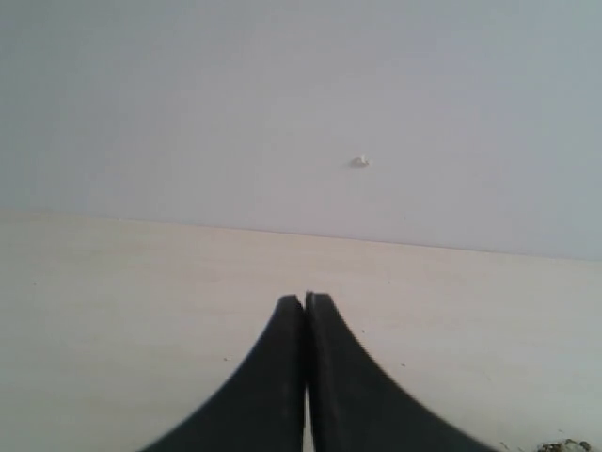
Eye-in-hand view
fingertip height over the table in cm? 23.2
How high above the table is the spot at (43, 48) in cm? 22.7
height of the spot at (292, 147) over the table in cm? 13.8
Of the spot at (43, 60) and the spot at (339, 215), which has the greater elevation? spot at (43, 60)
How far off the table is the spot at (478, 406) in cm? 0.0
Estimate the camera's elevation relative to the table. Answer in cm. 30.6
